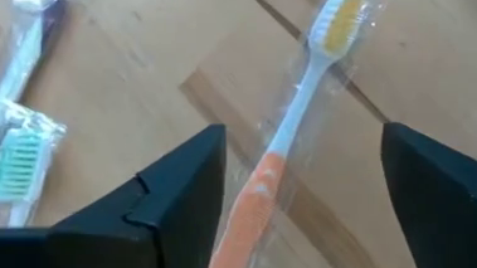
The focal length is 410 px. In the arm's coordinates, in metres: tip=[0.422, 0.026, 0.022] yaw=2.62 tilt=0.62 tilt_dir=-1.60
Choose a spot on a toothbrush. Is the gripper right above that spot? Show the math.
Toothbrush: pixel (334, 29)
Going straight down, the gripper lands at: (333, 144)
Error right in the image ≈ 0.001 m
Error up in the image ≈ 0.039 m
Image right, in the arm's axes = (cos(yaw), sin(yaw)) = (cos(2.62), sin(2.62)) = (-0.867, 0.498)
Image up, in the arm's axes = (-sin(yaw), cos(yaw)) = (-0.498, -0.867)
Move = error right × image right + error up × image up = 0.001 × (-0.867, 0.498) + 0.039 × (-0.498, -0.867) = (-0.020, -0.033) m
Goal = tip + move = (0.422, 0.026) + (-0.020, -0.033) = (0.402, -0.007) m
Distance to move = √((-0.020)² + (-0.033)²) = 0.039 m
Lined up (within 0.02 m)? 0.039 ≥ 0.02, so no
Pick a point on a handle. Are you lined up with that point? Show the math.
Handle: pixel (253, 208)
Going straight down, the gripper lands at: (333, 144)
Error right in the image ≈ -0.027 m
Error up in the image ≈ -0.021 m
Image right, in the arm's axes = (cos(yaw), sin(yaw)) = (cos(2.62), sin(2.62)) = (-0.867, 0.498)
Image up, in the arm's axes = (-sin(yaw), cos(yaw)) = (-0.498, -0.867)
Move = error right × image right + error up × image up = -0.027 × (-0.867, 0.498) + (-0.021) × (-0.498, -0.867) = (0.034, 0.005) m
Goal = tip + move = (0.422, 0.026) + (0.034, 0.005) = (0.456, 0.031) m
Distance to move = √(0.034² + 0.005²) = 0.034 m
Lined up (within 0.02 m)? 0.034 ≥ 0.02, so no
